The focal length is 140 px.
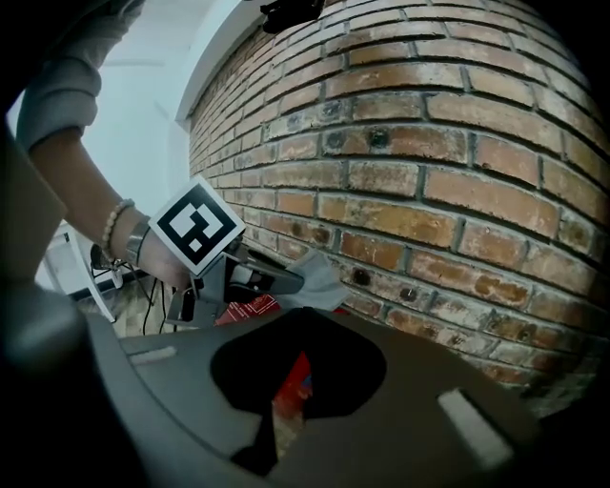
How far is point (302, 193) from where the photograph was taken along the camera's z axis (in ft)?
0.98

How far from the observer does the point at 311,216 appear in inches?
11.79

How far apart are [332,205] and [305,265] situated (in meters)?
0.12

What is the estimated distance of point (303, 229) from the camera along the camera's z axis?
32.2 cm

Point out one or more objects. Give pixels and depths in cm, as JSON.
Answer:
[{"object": "cloth", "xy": [319, 281], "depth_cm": 21.3}, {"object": "box", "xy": [251, 308], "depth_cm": 26.9}]

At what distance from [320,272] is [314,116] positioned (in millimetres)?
294

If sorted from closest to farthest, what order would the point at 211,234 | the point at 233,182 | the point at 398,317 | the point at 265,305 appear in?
the point at 211,234, the point at 398,317, the point at 265,305, the point at 233,182

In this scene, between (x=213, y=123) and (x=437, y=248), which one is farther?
(x=213, y=123)

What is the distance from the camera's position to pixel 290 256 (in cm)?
37.4

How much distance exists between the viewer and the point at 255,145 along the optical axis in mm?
360

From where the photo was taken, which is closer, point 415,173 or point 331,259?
point 415,173

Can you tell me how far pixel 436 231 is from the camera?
6.44 inches

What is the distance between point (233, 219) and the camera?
11.8cm

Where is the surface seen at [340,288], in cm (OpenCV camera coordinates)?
(5.6, 7.7, 21.9)

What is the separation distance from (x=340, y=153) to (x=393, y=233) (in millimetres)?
161

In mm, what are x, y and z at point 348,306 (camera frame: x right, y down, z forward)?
(93, 145, 292)

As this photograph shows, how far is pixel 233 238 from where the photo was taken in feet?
0.39

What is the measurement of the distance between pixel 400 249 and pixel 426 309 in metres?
0.12
